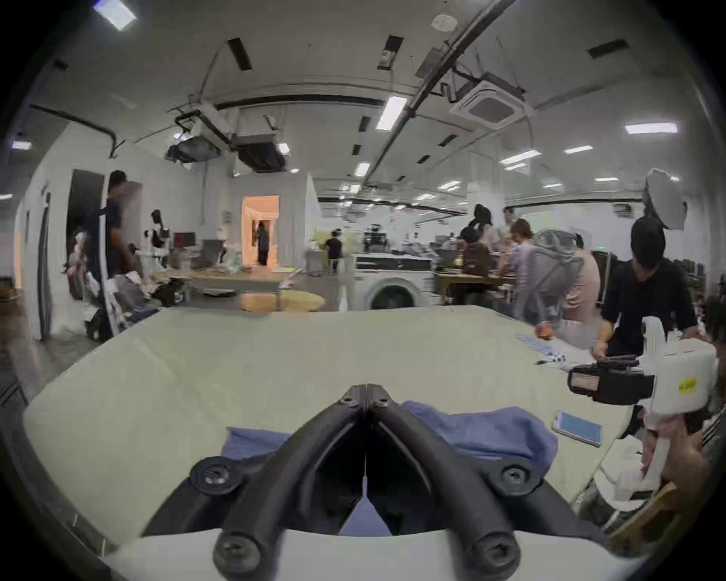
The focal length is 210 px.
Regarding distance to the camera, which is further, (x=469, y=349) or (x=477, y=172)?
(x=477, y=172)

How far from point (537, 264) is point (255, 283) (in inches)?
66.29

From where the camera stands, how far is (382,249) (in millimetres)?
2631

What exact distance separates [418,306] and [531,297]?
81.8cm

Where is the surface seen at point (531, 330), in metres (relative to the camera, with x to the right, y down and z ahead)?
(0.842, 0.197, 0.860)

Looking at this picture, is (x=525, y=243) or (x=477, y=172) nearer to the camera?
(x=525, y=243)

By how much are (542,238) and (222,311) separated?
1919 mm

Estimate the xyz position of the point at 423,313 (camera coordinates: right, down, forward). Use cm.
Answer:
(33.1, 11.8, 115.1)

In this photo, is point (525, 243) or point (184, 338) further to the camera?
point (525, 243)

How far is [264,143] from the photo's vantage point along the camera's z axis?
381.7 cm

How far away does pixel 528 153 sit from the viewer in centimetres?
324.1

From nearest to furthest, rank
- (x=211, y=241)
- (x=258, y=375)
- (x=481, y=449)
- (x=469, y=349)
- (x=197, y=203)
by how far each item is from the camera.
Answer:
(x=481, y=449)
(x=258, y=375)
(x=469, y=349)
(x=211, y=241)
(x=197, y=203)

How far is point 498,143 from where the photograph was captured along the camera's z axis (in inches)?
198.31

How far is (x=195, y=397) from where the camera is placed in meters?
0.357

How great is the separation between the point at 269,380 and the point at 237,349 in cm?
22.7

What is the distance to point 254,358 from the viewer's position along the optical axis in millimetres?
583

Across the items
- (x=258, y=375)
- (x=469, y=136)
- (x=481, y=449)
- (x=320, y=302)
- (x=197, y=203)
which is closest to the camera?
(x=481, y=449)

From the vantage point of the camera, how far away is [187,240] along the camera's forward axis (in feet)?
12.677

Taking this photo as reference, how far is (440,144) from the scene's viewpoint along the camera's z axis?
257.77 inches

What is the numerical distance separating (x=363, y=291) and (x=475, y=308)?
2.481 feet

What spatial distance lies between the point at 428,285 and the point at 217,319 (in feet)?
4.444

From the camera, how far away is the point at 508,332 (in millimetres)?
857

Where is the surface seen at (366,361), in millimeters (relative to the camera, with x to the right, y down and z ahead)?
(8, 211, 632)
